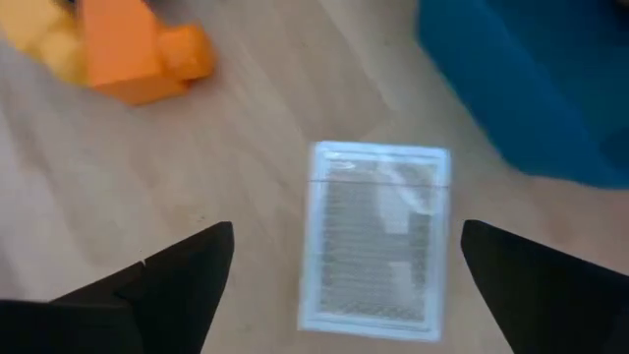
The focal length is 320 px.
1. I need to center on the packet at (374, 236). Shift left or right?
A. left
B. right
B.
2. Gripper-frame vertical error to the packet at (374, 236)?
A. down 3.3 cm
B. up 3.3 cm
A.
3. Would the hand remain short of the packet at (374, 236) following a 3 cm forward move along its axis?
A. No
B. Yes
B.
